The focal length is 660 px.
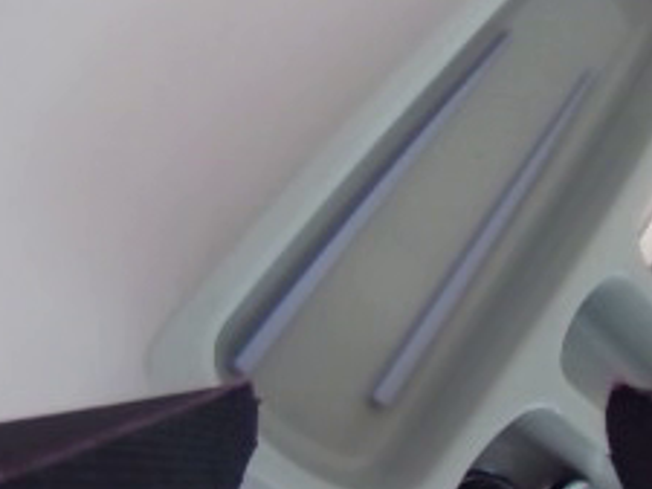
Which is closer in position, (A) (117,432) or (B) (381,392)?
(A) (117,432)

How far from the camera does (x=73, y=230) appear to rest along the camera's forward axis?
19.9 centimetres

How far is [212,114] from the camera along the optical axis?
22.1 cm

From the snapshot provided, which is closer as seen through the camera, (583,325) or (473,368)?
(473,368)

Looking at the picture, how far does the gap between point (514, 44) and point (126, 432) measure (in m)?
0.244

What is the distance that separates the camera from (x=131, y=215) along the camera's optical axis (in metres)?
0.206

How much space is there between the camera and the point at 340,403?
208mm

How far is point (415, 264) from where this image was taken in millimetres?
228

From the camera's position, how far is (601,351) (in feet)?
0.743

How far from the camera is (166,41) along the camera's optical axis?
22.2 cm

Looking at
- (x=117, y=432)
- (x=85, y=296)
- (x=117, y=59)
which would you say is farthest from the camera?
(x=117, y=59)

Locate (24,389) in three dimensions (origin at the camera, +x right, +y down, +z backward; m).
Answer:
(-0.093, 0.044, -0.184)

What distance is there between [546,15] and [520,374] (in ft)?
0.569

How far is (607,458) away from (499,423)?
1.79 inches

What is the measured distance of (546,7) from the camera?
27.5 centimetres

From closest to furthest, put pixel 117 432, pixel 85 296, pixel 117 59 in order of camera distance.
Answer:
pixel 117 432 < pixel 85 296 < pixel 117 59

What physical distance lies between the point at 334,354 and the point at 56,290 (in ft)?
0.299

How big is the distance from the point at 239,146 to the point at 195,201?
25mm

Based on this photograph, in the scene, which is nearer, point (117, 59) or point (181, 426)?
point (181, 426)

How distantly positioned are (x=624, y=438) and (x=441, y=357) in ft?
0.420

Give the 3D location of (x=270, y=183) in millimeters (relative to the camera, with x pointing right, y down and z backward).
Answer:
(-19, -20, -221)

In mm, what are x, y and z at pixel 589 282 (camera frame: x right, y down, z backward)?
(82, 12, -195)

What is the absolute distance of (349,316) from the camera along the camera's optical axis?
217 millimetres
